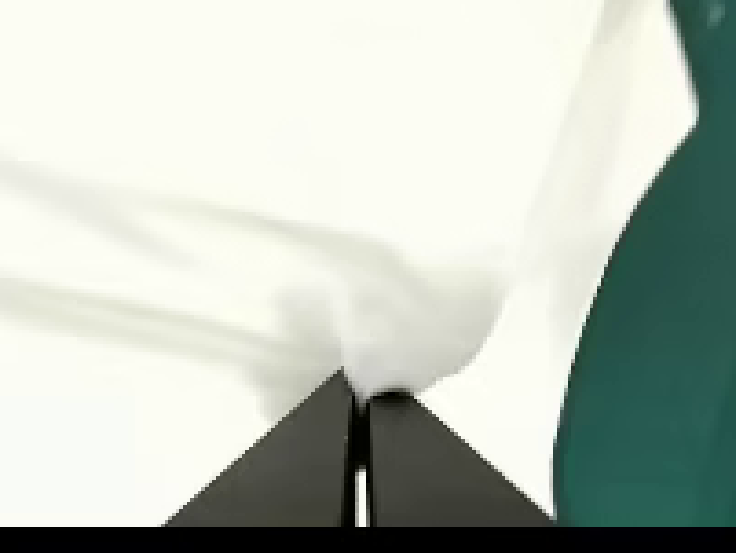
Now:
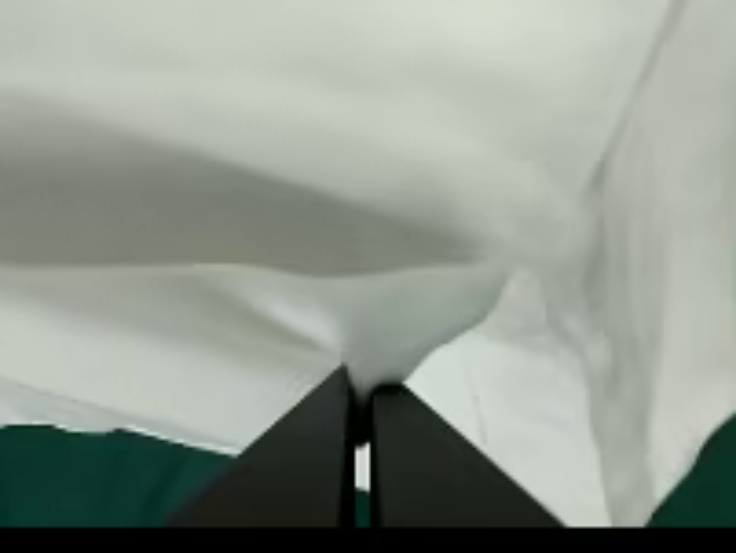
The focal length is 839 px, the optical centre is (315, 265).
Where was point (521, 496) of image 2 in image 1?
on the gripper
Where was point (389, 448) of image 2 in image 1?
on the gripper
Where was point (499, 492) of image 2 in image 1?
on the gripper
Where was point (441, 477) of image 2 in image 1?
on the gripper
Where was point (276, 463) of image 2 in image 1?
on the gripper
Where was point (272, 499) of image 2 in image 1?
on the gripper
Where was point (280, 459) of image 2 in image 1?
on the gripper
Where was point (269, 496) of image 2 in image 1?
on the gripper
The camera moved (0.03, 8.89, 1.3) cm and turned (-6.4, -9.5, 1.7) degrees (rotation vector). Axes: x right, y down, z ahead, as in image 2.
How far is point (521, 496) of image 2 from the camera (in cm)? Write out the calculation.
In image 1: it moves with the camera, so can't triangulate
Estimated depth ≈ 11.0 cm
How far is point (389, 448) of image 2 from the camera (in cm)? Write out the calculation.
In image 1: it moves with the camera, so can't triangulate
Estimated depth ≈ 12.7 cm
